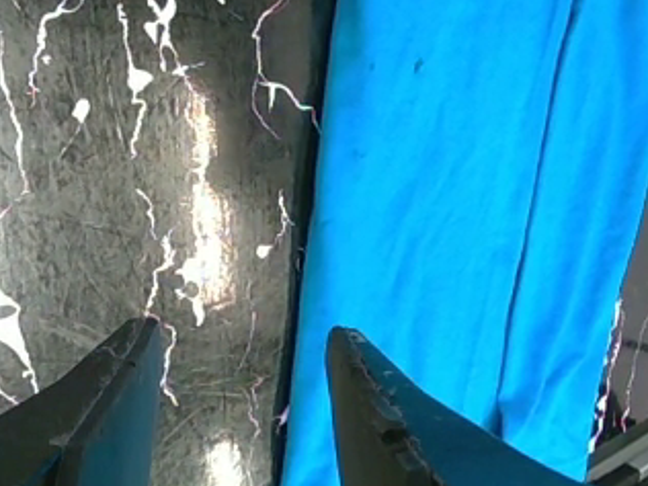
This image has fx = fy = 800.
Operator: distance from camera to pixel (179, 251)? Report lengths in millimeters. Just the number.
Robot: 272
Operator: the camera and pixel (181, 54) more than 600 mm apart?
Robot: no
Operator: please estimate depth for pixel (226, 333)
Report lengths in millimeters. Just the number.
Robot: 297
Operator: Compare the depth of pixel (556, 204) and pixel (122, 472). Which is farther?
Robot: pixel (556, 204)
